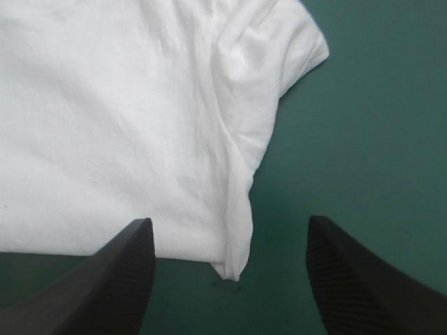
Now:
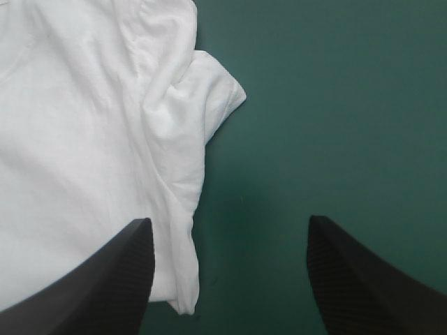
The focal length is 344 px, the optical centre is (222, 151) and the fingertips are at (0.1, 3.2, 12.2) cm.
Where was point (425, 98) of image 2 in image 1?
out of view
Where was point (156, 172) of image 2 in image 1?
[220, 121]
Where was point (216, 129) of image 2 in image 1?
[291, 85]
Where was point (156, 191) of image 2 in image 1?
[217, 143]
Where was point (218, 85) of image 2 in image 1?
[302, 33]
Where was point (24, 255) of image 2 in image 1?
[71, 191]
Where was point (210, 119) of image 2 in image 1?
[287, 71]
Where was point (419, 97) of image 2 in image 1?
out of view
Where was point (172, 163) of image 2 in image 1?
[241, 112]
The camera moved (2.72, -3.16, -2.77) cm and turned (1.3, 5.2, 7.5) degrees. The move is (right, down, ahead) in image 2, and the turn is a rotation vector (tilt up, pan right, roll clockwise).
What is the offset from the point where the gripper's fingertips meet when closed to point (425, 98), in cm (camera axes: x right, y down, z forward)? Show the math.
Same point in image 1: out of view, so can't triangulate
Estimated depth ≈ 30.6 cm
Right of the camera ≈ 17.8 cm
Down from the camera ≈ -4.7 cm
From the fingertips = (right, down, depth) − fingertips = (17.8, -4.7, 30.6) − (0.1, 3.2, 12.2) = (17.7, -7.9, 18.4) cm
Between the fingers? no
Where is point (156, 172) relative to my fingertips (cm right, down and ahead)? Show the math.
Same point in image 1: (220, 121)
Lens distortion: small
With the camera's turn undone = (220, 121) rotated by (-1.3, -5.2, -7.5) degrees = (185, 131)
Parallax in y = 131 − 172 = -41 px
Pixels from centre = 131 − 151 = -20 px
Depth = (focal length × move down − pixels from centre × move ahead) ÷ parallax = (344 × (-3.16) − (-20) × (-2.77)) ÷ (-41) = (-1087.04 − 55.4) ÷ (-41) = -1142.44 ÷ (-41) = 27.9 cm
Right of the camera = (x − centre x) × depth ÷ focal length = (156 − 222) × 27.9 ÷ 344 = -5.4 cm
Down from the camera = (y − centre y) × depth ÷ focal length = (172 − 151) × 27.9 ÷ 344 = 1.7 cm
From the fingertips = (right, down, depth) − fingertips = (-5.4, 1.7, 27.9) − (0.1, 3.2, 12.2) = (-5.5, -1.5, 15.7) cm
Between the fingers? no
